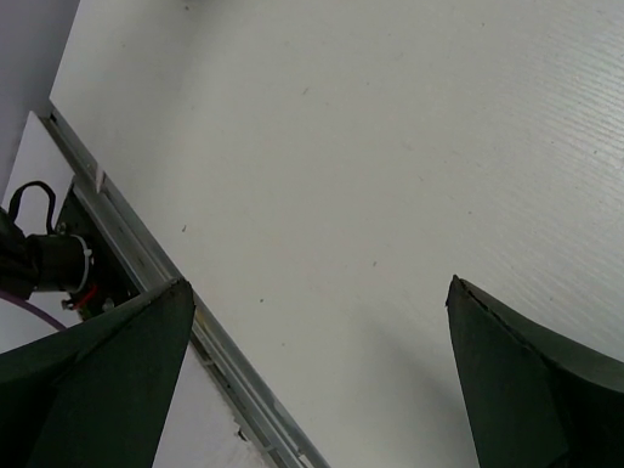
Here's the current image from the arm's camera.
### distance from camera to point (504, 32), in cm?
~26.2 cm.

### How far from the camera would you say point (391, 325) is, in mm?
~298 mm.

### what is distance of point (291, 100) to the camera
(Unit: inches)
~14.6 in.

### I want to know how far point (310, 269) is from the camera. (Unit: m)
~0.346 m.

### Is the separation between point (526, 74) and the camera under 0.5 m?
Yes.

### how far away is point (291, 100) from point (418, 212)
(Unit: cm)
~14.4 cm.

